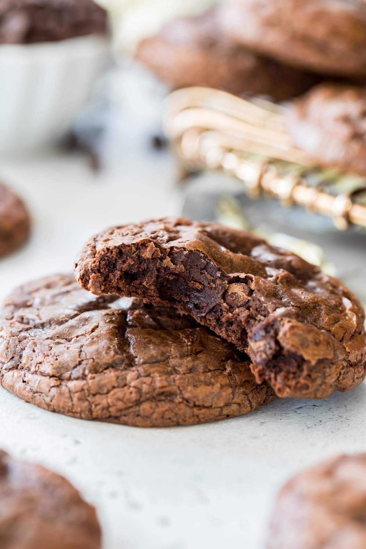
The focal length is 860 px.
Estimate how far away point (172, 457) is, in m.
0.259
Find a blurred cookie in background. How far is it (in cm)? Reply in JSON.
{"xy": [216, 60], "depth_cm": 38.3}
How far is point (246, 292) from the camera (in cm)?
27.1
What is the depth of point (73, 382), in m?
0.267
